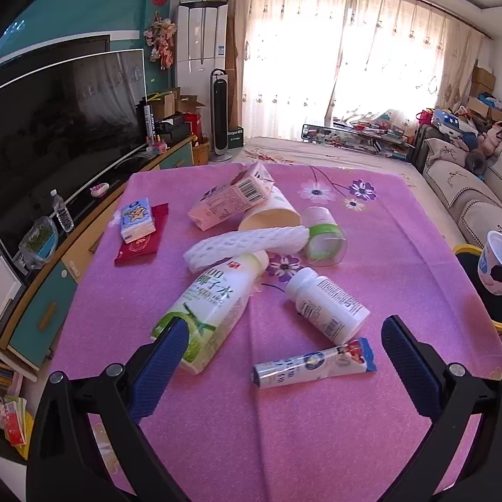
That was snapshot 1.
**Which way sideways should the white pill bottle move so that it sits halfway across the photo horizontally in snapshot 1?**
Left

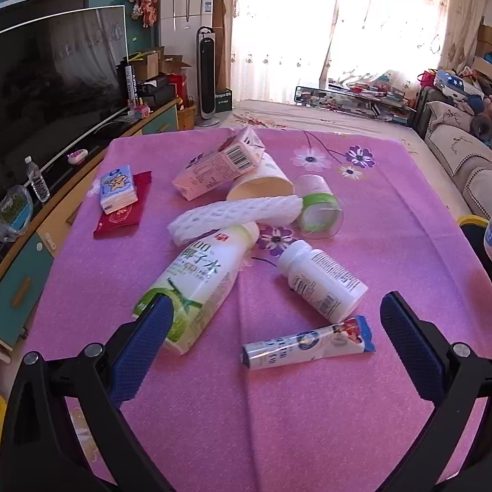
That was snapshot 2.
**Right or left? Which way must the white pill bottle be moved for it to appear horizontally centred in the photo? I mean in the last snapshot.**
Left

